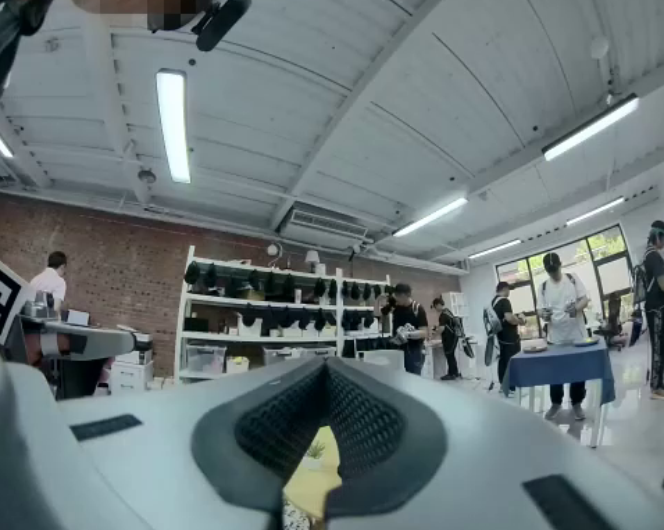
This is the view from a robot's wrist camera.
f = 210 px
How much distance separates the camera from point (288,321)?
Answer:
Approx. 257.0 centimetres
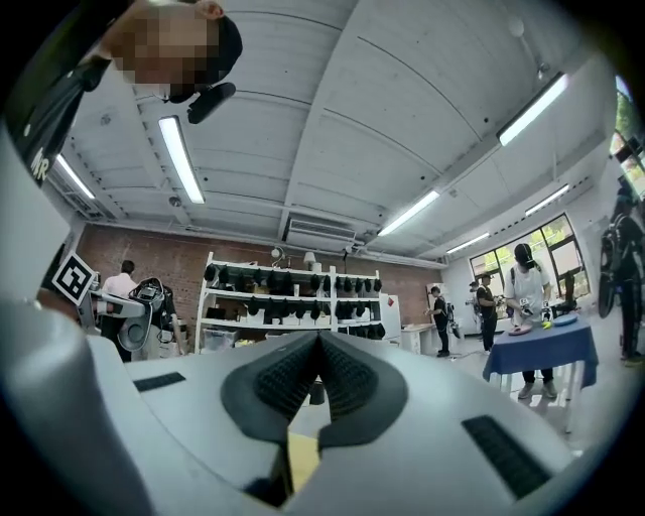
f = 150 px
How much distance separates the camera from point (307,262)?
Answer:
Approx. 272.0 centimetres
